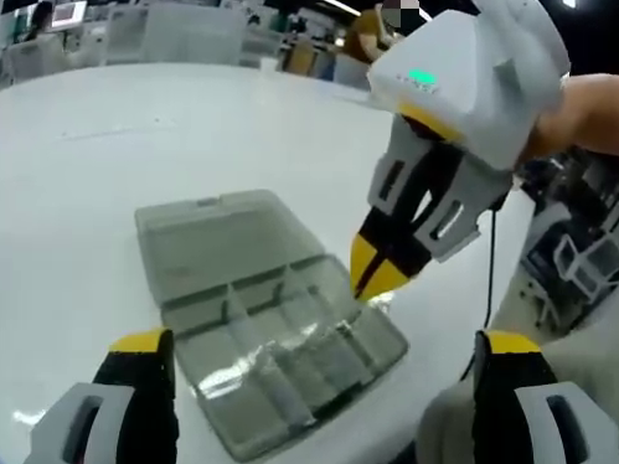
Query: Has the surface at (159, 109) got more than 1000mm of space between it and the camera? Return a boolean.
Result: false
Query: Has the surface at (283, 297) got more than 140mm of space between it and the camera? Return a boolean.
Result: true
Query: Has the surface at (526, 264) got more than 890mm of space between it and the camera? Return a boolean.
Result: true
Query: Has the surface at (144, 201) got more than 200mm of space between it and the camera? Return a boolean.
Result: true
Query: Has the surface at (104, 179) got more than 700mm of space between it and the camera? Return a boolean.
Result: false
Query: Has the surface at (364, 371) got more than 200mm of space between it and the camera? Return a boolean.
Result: false
